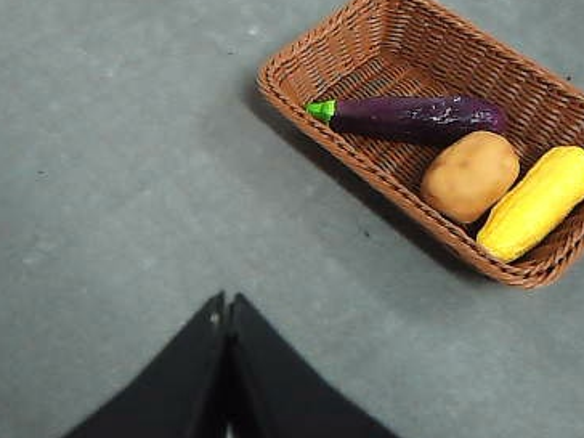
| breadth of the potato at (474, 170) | 7.8 centimetres |
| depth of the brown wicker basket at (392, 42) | 73.2 centimetres |
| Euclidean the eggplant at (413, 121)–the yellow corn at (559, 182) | 12.8 centimetres |
